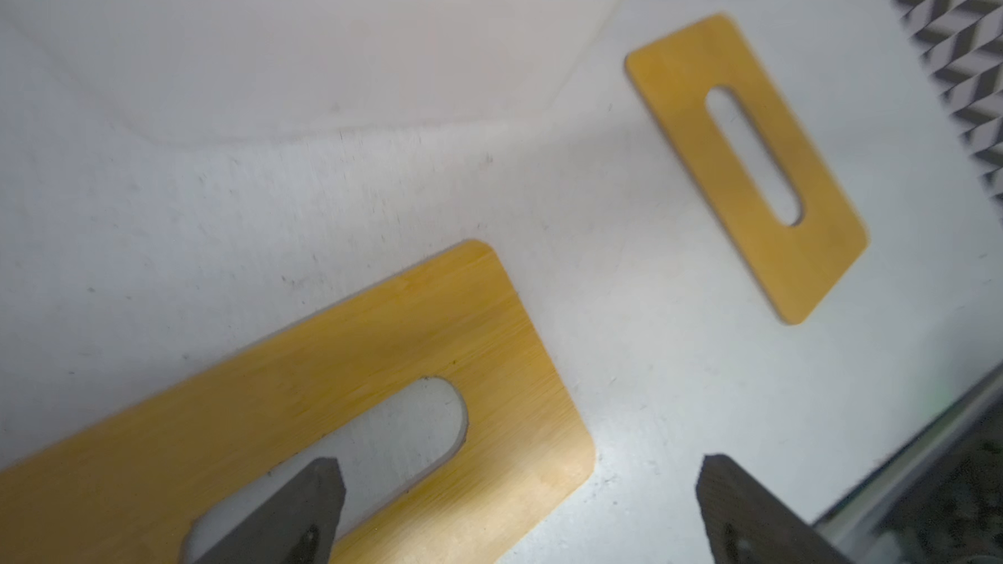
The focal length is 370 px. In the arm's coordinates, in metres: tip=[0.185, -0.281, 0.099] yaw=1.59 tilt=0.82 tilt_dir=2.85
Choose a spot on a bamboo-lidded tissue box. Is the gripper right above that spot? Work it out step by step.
Bamboo-lidded tissue box: pixel (238, 16)
Where the gripper would land: (447, 428)
Error right in the picture: about -0.085 m
Error up in the picture: about 0.123 m
Picture right, in the arm's axes = (cos(yaw), sin(yaw)) = (cos(1.59), sin(1.59)) = (-0.019, 1.000)
Picture up, in the arm's axes = (-sin(yaw), cos(yaw)) = (-1.000, -0.019)
Move = error right * picture right + error up * picture up = -0.085 * (-0.019, 1.000) + 0.123 * (-1.000, -0.019) = (-0.121, -0.087) m
Target = tip + move = (0.185, -0.281) + (-0.121, -0.087) = (0.064, -0.368) m
Length of the move = sqrt((-0.121)^2 + (-0.087)^2) = 0.149 m
Lined up (within 0.02 m)? 0.149 >= 0.02, so no
